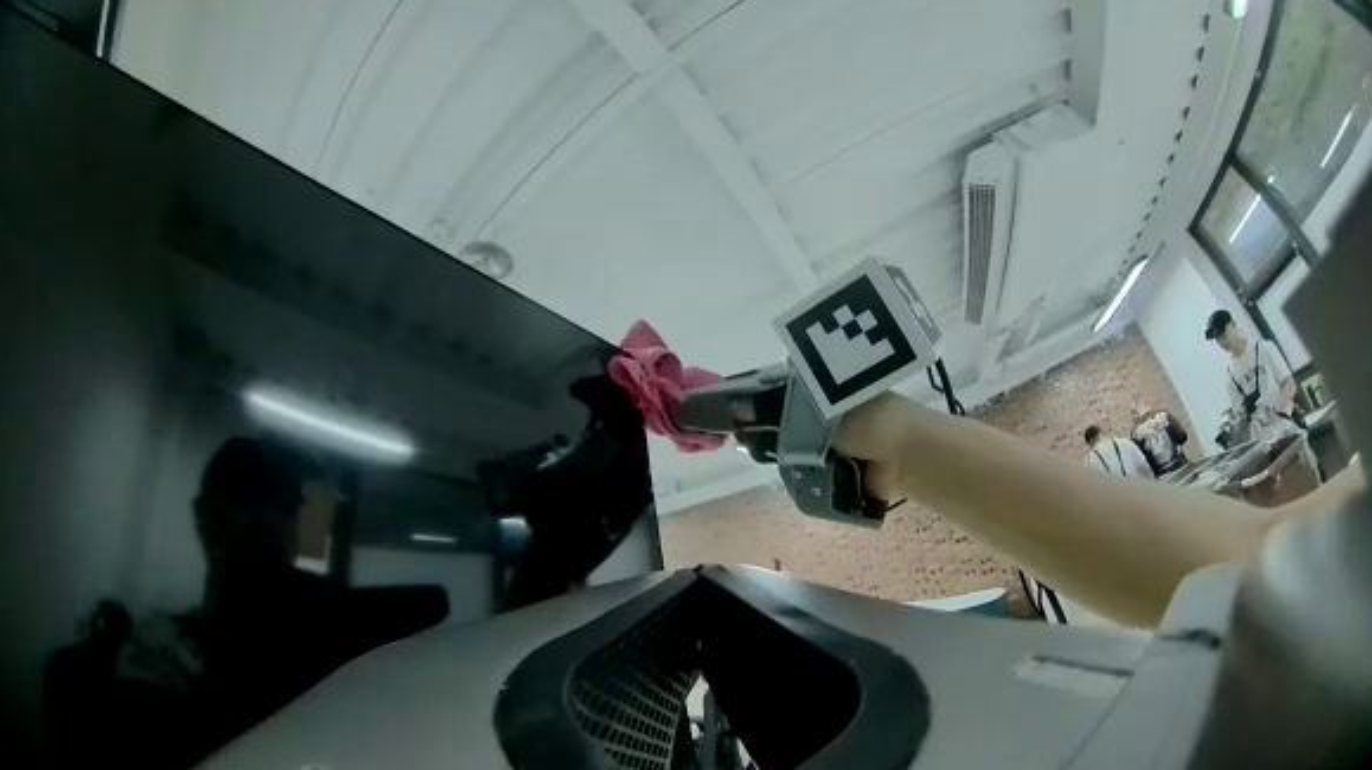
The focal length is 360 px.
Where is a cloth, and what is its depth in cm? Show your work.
Location: (645, 366)
Opposite edges: (647, 428), (690, 368)
Span in pixels = sqrt((690 - 647)^2 + (428 - 368)^2) = 74 px
Real span ≈ 5.7 cm
Depth = focal length * real span / span in pixels = 360 * 5.7 / 74 = 27.7 cm
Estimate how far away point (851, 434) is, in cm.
19.7
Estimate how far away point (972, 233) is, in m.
1.433
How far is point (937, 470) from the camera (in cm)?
17.5
